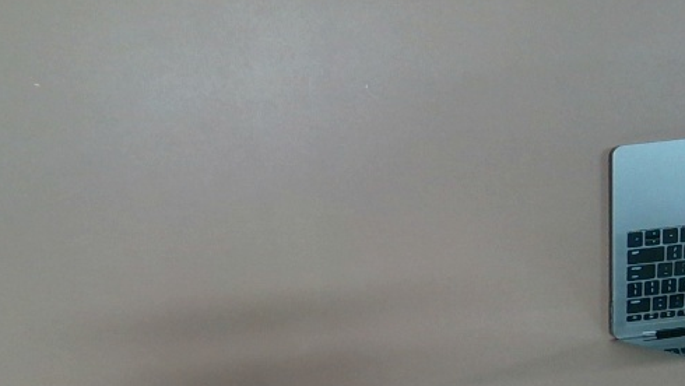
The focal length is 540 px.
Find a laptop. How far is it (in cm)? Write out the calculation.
Position in the image: (666, 185)
Edges: (666, 141), (666, 350)
Size in pixels = 350 - 141 = 209 px
Physical size: about 22.8 cm
Depth = focal length * physical size / size in pixels = 540 * 22.8 / 209 = 58.9 cm
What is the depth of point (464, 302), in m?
0.586
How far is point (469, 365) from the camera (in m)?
0.597
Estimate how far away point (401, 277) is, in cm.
57.9
